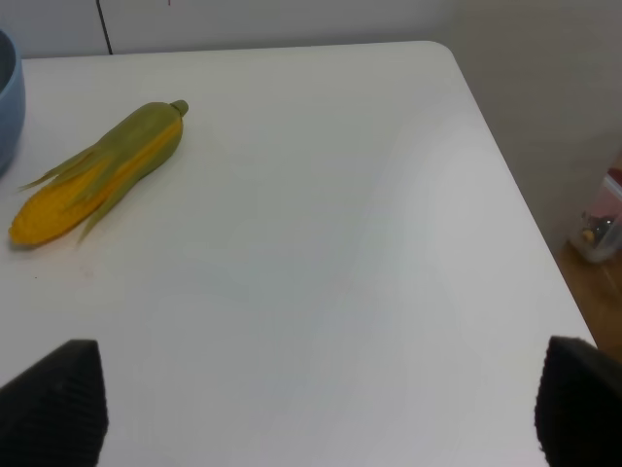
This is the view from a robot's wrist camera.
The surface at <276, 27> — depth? 68.3cm
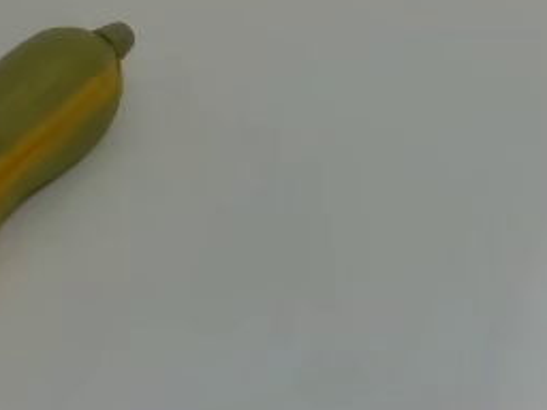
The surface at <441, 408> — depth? 45.9cm
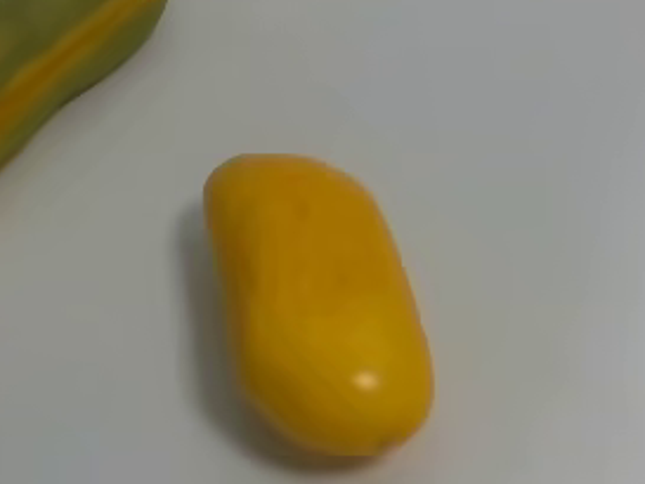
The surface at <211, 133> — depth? 53.5cm
